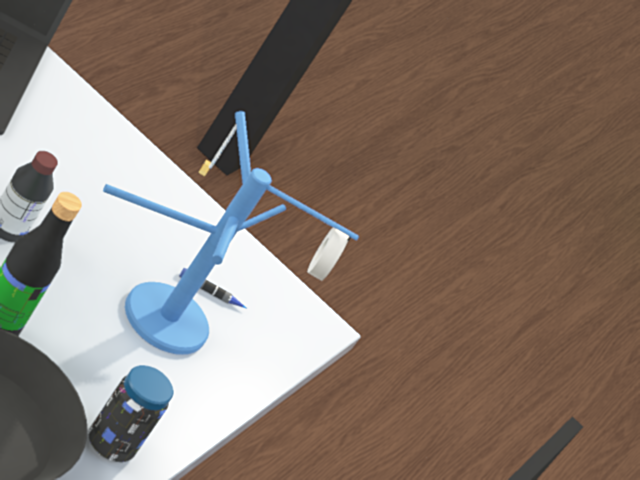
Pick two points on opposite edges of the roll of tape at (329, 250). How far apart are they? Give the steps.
Real size ~ 6.0 cm
Endpoints: (315, 275), (340, 232)
Apparent size = sqrt((340 - 315)**2 + (275 - 232)**2) = 50 px
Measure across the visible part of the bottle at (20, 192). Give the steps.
Real size ~ 5.2 cm
Endpoints: (7, 185), (43, 206)
Apparent size = sqrt((43 - 7)**2 + (206 - 185)**2) = 42 px
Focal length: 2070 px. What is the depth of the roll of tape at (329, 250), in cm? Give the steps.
Distance = focal length * real size / apparent size = 2070 * 6.0 / 50 = 248.4 cm
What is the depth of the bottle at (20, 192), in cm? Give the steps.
Distance = focal length * real size / apparent size = 2070 * 5.2 / 42 = 256.3 cm
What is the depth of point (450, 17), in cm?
524.9
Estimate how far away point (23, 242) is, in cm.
237.8
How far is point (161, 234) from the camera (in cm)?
276.9
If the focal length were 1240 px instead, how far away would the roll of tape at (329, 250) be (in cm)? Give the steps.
Distance = focal length * real size / apparent size = 1240 * 6.0 / 50 = 148.8 cm
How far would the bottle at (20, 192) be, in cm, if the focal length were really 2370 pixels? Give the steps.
Distance = focal length * real size / apparent size = 2370 * 5.2 / 42 = 293.4 cm
